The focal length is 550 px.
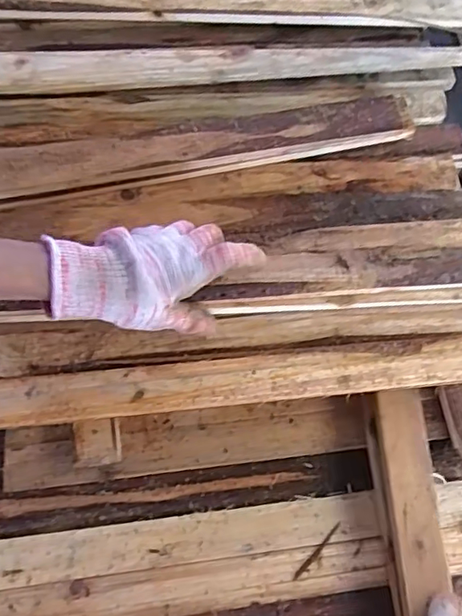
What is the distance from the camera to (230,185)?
571 millimetres

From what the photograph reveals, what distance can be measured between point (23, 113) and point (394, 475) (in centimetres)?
51.0

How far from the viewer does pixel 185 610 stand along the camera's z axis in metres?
0.459

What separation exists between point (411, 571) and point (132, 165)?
444 mm

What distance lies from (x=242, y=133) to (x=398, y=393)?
29.4 cm

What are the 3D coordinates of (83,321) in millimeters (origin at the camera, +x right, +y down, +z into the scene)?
(-133, 13, 505)

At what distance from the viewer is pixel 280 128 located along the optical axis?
55.3 centimetres

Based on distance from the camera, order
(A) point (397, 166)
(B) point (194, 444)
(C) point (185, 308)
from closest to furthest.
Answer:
(C) point (185, 308) < (B) point (194, 444) < (A) point (397, 166)

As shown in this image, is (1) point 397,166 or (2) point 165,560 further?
(1) point 397,166

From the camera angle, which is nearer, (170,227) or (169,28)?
(170,227)

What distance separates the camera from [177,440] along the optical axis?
1.708 feet

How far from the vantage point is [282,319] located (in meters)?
0.509

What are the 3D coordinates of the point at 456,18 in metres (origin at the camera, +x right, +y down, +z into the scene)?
(0.253, -0.323, 0.627)

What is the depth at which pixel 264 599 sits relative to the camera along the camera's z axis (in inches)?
18.32

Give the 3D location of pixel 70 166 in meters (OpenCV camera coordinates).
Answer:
(-0.151, -0.133, 0.532)

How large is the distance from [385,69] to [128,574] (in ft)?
1.875

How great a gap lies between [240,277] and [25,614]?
0.337 m

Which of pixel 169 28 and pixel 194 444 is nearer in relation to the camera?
pixel 194 444

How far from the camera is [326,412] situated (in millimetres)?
541

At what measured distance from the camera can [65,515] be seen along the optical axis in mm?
489

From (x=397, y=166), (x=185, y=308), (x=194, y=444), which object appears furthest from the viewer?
(x=397, y=166)

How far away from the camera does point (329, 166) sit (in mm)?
581

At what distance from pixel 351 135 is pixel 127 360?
31.5 cm
